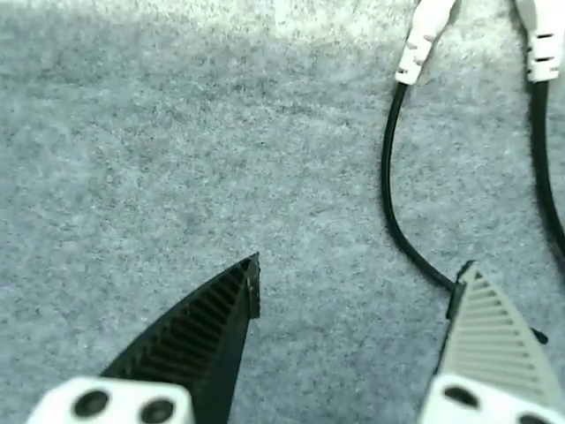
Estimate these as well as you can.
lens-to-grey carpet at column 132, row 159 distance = 15 cm
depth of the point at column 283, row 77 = 14 cm
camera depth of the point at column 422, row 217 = 15 cm
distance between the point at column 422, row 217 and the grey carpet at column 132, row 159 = 11 cm
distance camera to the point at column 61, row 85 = 14 cm
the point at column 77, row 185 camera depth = 15 cm
